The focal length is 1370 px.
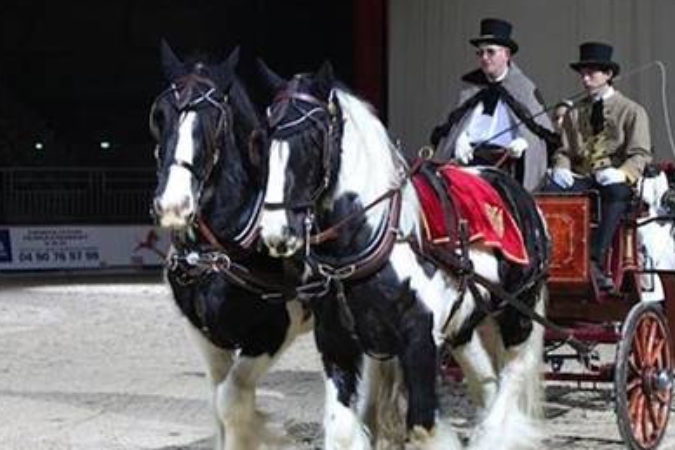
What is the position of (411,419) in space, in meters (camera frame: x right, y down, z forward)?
(0.27, 0.72, 5.03)

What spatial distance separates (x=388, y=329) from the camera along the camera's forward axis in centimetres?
493

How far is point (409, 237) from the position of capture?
16.4 feet

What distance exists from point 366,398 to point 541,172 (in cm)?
185

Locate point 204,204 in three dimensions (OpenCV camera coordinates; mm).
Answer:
(-498, -78, 5138)

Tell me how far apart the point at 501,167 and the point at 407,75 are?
562 inches

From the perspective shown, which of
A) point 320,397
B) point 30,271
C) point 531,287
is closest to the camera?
point 531,287

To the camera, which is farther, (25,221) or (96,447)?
(25,221)

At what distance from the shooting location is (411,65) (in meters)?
20.5

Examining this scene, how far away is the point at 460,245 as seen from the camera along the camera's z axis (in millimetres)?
5292

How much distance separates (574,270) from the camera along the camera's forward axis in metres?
6.48

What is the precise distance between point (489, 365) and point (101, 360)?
5.04 metres

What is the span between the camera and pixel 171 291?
543 cm

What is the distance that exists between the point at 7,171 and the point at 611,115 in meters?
15.0

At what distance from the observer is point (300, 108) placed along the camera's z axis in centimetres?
475

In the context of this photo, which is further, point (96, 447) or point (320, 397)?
point (320, 397)

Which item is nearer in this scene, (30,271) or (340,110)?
(340,110)

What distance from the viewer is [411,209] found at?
5.08m

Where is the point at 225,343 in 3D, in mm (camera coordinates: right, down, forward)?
(-441, 465, 5402)

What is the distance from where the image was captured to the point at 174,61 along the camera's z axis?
5165 millimetres

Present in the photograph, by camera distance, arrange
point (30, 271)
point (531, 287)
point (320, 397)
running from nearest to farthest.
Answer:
point (531, 287) < point (320, 397) < point (30, 271)

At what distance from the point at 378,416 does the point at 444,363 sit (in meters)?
0.99

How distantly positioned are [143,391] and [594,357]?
325 centimetres
